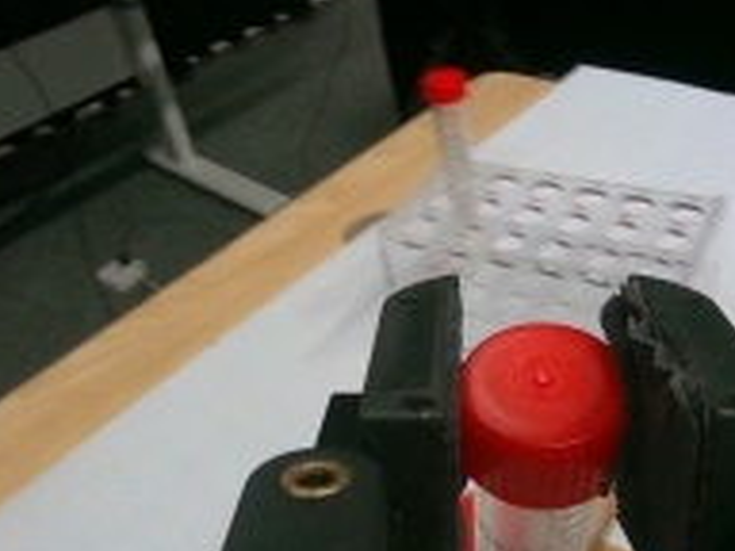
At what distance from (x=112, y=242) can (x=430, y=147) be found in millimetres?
1272

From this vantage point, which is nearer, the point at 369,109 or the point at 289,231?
the point at 289,231

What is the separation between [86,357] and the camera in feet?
1.74

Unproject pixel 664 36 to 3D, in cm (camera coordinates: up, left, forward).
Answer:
(34.7, -43.1, 117.9)

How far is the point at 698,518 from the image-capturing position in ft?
0.23

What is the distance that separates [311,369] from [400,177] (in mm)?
229

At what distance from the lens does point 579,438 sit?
0.08 m

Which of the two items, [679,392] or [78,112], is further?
[78,112]

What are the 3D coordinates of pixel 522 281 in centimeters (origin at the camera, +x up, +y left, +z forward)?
(-0.3, -7.4, 38.8)

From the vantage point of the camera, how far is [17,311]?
5.477 feet

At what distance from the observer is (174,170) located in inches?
77.05

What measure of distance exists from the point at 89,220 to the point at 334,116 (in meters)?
0.62

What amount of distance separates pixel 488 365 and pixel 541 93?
0.65 m

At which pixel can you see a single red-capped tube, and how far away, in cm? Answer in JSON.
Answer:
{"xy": [453, 143], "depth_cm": 43.1}

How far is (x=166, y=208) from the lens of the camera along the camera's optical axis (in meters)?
1.88

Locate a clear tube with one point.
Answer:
(541,514)

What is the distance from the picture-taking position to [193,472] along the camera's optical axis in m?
0.41

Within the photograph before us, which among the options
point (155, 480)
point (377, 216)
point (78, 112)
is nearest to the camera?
point (155, 480)

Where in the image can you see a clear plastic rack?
[572,235]

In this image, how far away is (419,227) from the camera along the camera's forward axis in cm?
41.9
